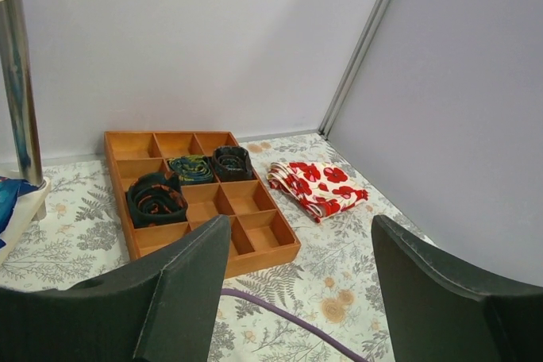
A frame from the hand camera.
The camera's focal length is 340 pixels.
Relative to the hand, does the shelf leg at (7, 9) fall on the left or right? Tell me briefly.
Looks like left.
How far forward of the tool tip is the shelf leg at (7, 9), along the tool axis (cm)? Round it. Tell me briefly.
26 centimetres.
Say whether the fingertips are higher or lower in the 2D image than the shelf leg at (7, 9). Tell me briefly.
The fingertips are lower in the 2D image.
